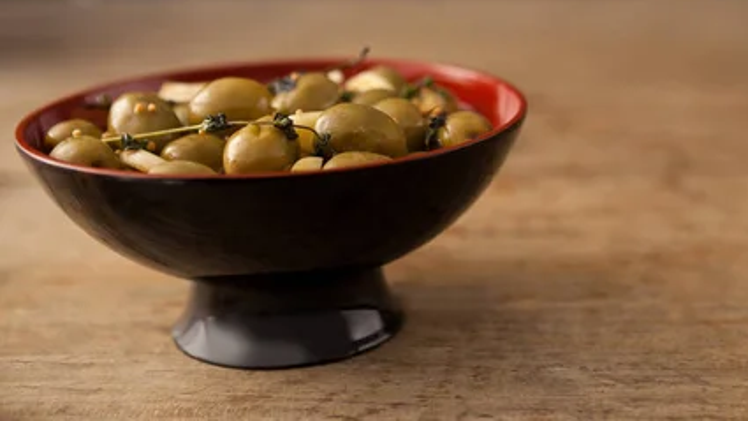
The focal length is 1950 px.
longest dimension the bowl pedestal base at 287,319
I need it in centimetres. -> 5.9cm
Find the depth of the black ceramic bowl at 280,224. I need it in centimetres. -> 46.7cm
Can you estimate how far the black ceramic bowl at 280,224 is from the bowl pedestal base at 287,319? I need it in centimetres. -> 4.5cm
